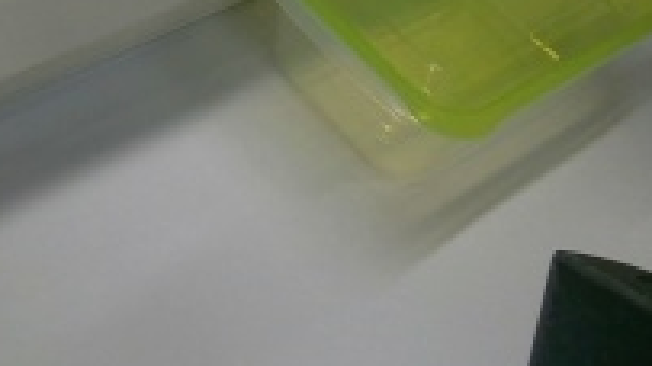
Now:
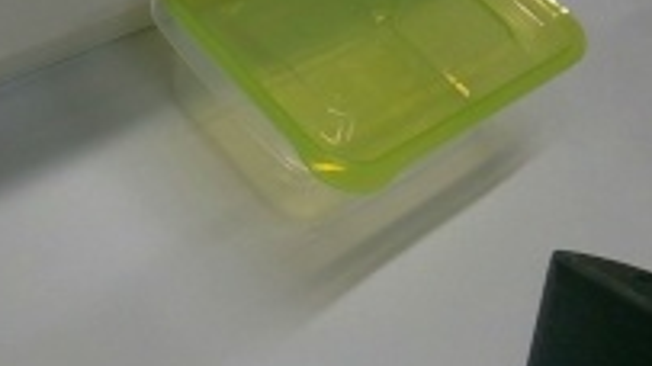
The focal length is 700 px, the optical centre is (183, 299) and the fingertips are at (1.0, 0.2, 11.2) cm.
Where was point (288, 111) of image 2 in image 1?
[395, 68]
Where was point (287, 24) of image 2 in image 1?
out of view
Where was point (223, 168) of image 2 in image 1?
[320, 131]
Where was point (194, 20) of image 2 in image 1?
out of view
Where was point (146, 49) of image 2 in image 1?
[250, 19]
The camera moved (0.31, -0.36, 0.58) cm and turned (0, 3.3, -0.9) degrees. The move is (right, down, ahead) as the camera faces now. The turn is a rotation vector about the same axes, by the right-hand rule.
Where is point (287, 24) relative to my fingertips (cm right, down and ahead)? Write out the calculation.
In image 1: out of view, so can't triangulate
Depth by eye ≈ 28.9 cm
Right of the camera = (x - centre x) × depth / focal length = (287 - 183) × 28.9 / 700 = 4.3 cm
Down from the camera = (y - centre y) × depth / focal length = (24 - 299) × 28.9 / 700 = -11.4 cm
Offset = (right, down, depth) - fingertips = (4.3, -11.4, 28.9) - (1.0, 0.2, 11.2) = (3.3, -11.6, 17.7) cm
If I closed now, would that point be between the fingertips? no
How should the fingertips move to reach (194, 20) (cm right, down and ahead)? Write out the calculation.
In image 1: out of view, so can't triangulate
Depth by eye ≈ 23.3 cm
Right of the camera = (x - centre x) × depth / focal length = (194 - 183) × 23.3 / 700 = 0.4 cm
Down from the camera = (y - centre y) × depth / focal length = (20 - 299) × 23.3 / 700 = -9.3 cm
Offset = (right, down, depth) - fingertips = (0.4, -9.3, 23.3) - (1.0, 0.2, 11.2) = (-0.6, -9.5, 12.1) cm
If I closed now, would that point be between the fingertips? no
